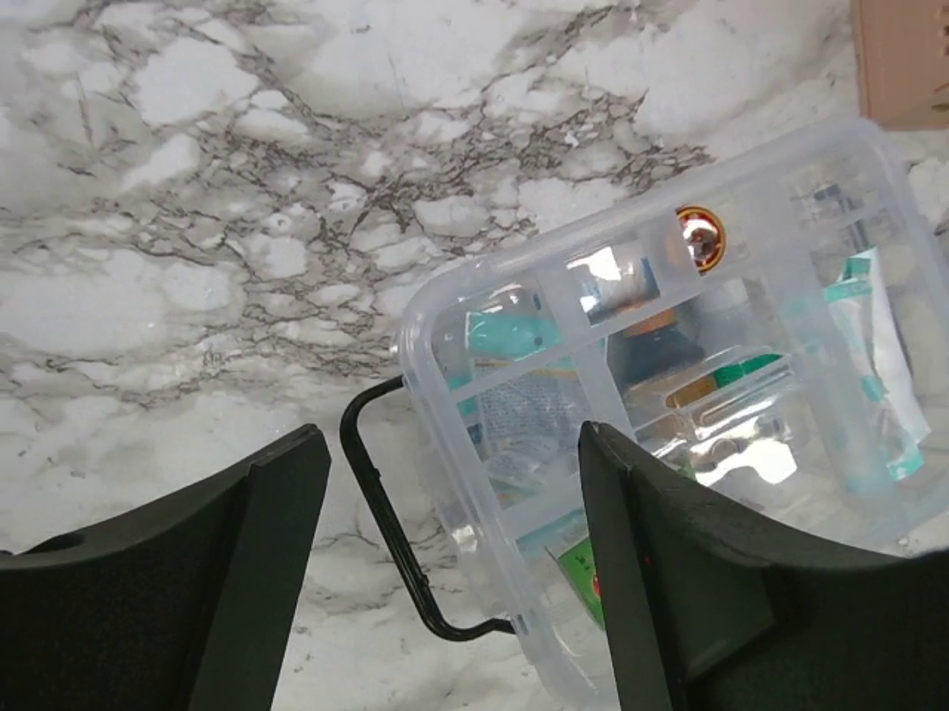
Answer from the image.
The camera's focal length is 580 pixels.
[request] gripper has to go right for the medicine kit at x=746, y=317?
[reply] yes
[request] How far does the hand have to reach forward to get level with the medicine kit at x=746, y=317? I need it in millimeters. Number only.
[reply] 72
